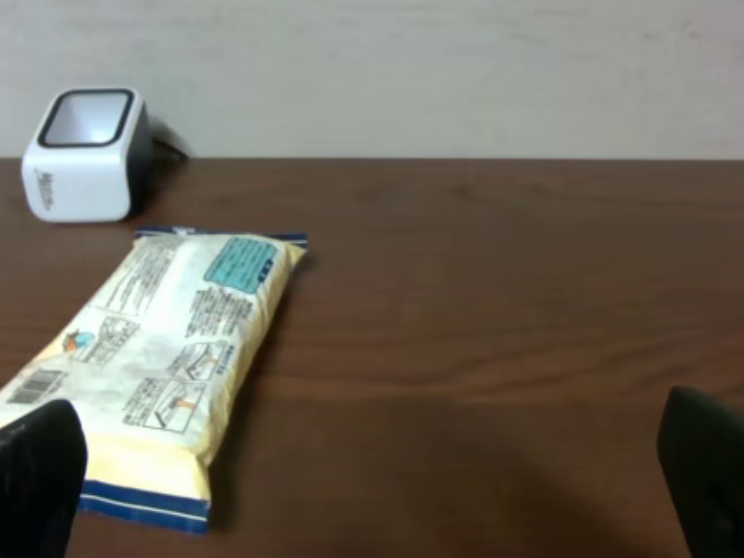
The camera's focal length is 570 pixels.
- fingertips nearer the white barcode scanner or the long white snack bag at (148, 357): the long white snack bag
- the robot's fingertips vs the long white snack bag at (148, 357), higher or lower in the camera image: lower
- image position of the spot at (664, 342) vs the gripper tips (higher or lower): higher
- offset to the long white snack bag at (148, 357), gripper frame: left 0.113 m / down 0.105 m / forward 0.170 m
